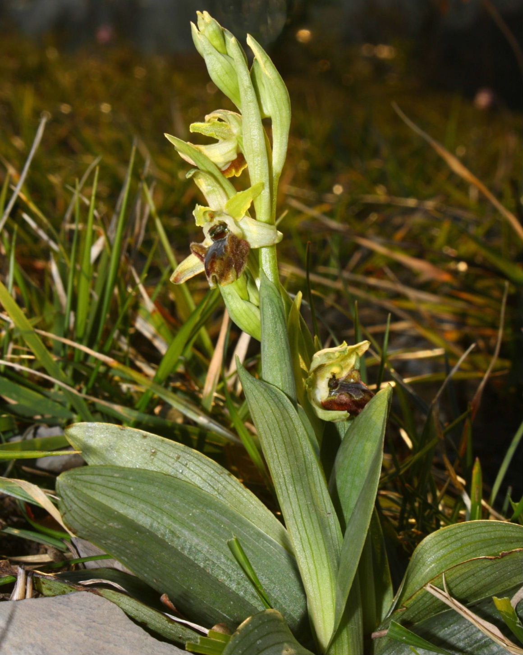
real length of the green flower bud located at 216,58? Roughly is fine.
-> 2 centimetres
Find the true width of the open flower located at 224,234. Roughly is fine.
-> 2 centimetres
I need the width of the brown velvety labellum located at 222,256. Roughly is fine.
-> 1 centimetre
